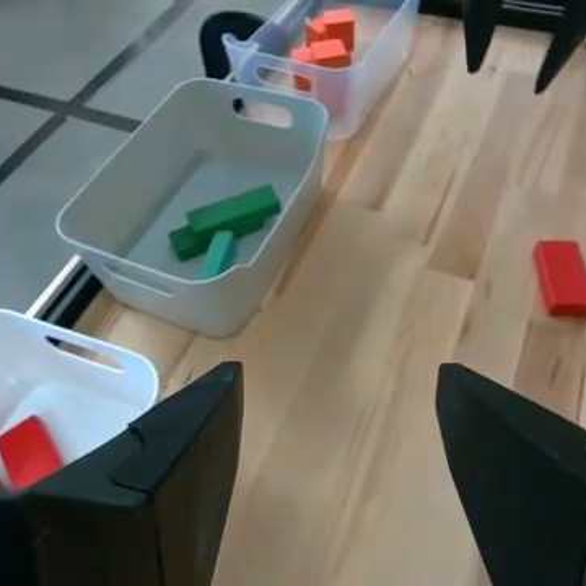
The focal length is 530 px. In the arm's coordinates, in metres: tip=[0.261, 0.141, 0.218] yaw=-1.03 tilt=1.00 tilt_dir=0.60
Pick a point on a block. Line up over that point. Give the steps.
Block: at (567, 292)
Where the gripper would land: (356, 580)
Offset right in the picture ≈ 0.164 m
Offset up in the picture ≈ 0.182 m
Picture right, in the arm's axes = (cos(yaw), sin(yaw)) = (cos(-1.03), sin(-1.03)) = (0.515, -0.857)
Picture up, in the arm's axes = (-sin(yaw), cos(yaw)) = (0.857, 0.515)
Move = offset right × picture right + offset up × picture up = 0.164 × (0.515, -0.857) + 0.182 × (0.857, 0.515) = (0.240, -0.047) m
New position = tip + move = (0.261, 0.141) + (0.240, -0.047) = (0.501, 0.094) m
Distance to move = √(0.240² + (-0.047)²) = 0.245 m
Lined up before the move (within 0.02 m)? 0.245 ≥ 0.02, so no
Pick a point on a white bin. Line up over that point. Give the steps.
White bin: at (202, 153)
Where the gripper would land: (356, 580)
Offset right in the picture ≈ -0.122 m
Offset up in the picture ≈ 0.354 m
Picture right, in the arm's axes = (cos(yaw), sin(yaw)) = (cos(-1.03), sin(-1.03)) = (0.515, -0.857)
Picture up, in the arm's axes = (-sin(yaw), cos(yaw)) = (0.857, 0.515)
Move = offset right × picture right + offset up × picture up = -0.122 × (0.515, -0.857) + 0.354 × (0.857, 0.515) = (0.241, 0.287) m
New position = tip + move = (0.261, 0.141) + (0.241, 0.287) = (0.502, 0.428) m
Distance to move = √(0.241² + 0.287²) = 0.375 m
Lined up before the move (within 0.02 m)? 0.375 ≥ 0.02, so no
